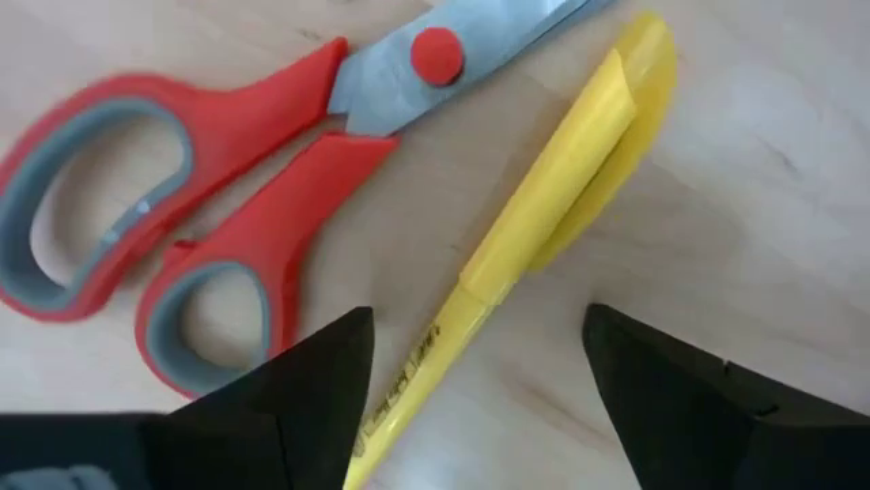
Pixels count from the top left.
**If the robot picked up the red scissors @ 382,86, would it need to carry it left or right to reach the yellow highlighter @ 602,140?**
right

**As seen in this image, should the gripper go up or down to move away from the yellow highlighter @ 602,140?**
down

